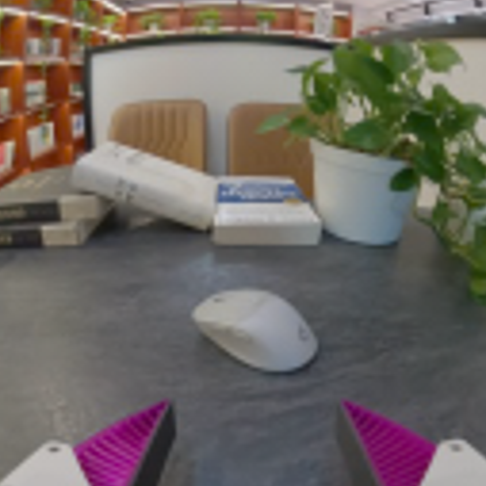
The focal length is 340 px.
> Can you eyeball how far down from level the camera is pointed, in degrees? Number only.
27
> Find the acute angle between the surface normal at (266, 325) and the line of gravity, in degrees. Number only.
25
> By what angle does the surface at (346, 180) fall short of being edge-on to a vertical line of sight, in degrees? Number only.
11
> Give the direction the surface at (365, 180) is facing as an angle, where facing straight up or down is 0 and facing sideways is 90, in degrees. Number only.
76
